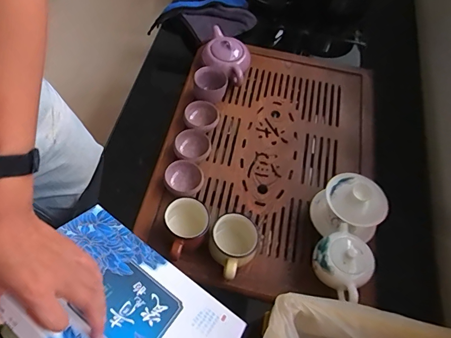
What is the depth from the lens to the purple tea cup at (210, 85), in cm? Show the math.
Edge pixels: (211, 66), (211, 102)
Actual size across the line of sight ≈ 7.1 cm
Size in the image = 102 - 66 = 36 px
Focal length ≈ 370 px
Distance = focal length * actual size / size in the image = 370 * 7.1 / 36 = 73.0 cm
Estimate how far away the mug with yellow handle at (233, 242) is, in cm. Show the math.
Edge pixels: (231, 213), (231, 280)
Actual size across the line of sight ≈ 10.3 cm
Size in the image = 280 - 213 = 67 px
Distance = focal length * actual size / size in the image = 370 * 10.3 / 67 = 56.9 cm
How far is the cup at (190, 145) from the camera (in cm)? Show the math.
Edge pixels: (173, 145), (211, 145)
Actual size across the line of sight ≈ 6.8 cm
Size in the image = 211 - 173 = 38 px
Distance = focal length * actual size / size in the image = 370 * 6.8 / 38 = 66.2 cm
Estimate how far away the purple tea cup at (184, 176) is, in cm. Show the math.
Edge pixels: (163, 178), (204, 178)
Actual size across the line of sight ≈ 7.1 cm
Size in the image = 204 - 163 = 41 px
Distance = focal length * actual size / size in the image = 370 * 7.1 / 41 = 64.1 cm
